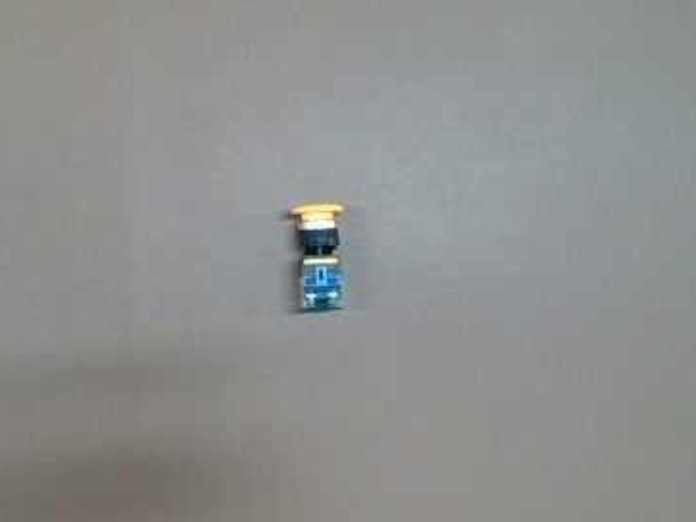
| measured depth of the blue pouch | blue pouch not visible |
| range to the point at column 109, row 134 | 0.555 m |
| button position in the image | column 316, row 254 |
| the point at column 656, row 240 camera distance | 0.607 m |
